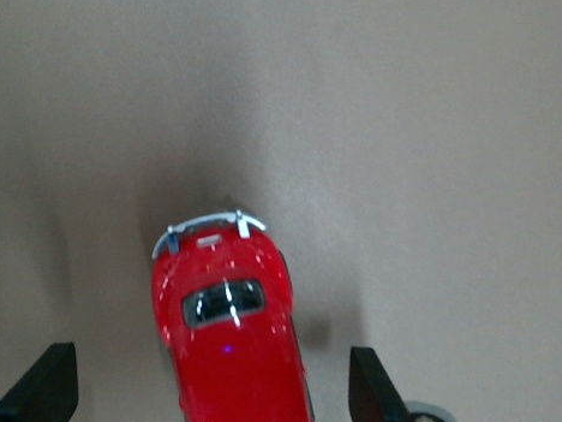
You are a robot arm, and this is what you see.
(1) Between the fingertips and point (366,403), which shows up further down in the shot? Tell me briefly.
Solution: In the shot, point (366,403) appears further down.
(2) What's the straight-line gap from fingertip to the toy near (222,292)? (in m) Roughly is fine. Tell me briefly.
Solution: 0.04 m, roughly.
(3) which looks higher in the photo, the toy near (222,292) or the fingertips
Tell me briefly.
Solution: In the photo, the toy near (222,292) appears higher than the fingertips.
